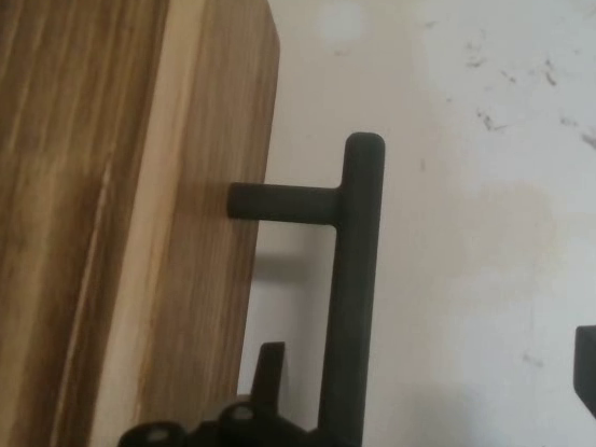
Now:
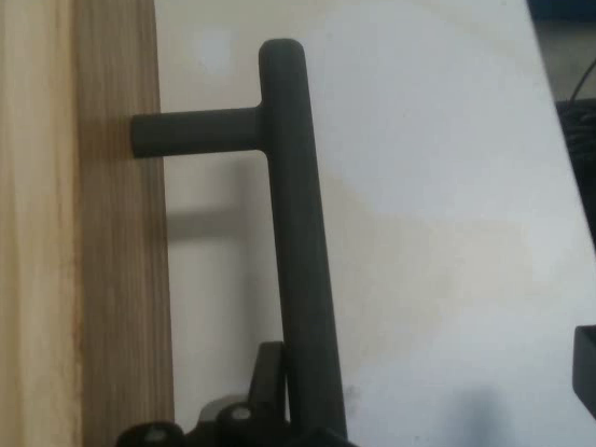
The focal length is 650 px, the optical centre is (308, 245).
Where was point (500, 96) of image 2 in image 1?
out of view
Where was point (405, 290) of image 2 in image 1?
out of view
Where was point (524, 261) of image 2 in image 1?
out of view
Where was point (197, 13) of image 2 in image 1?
out of view
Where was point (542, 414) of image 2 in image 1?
out of view
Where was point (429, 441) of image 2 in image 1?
out of view
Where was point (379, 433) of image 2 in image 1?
out of view
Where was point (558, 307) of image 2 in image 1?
out of view
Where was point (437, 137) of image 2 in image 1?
out of view
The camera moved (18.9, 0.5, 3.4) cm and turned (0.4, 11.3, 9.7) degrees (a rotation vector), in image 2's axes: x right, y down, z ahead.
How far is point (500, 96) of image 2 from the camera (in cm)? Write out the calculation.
Match in image 1: out of view, so can't triangulate
Depth ≈ 28.3 cm
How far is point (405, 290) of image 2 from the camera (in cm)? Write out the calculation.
Match in image 1: out of view, so can't triangulate
Depth ≈ 26.0 cm
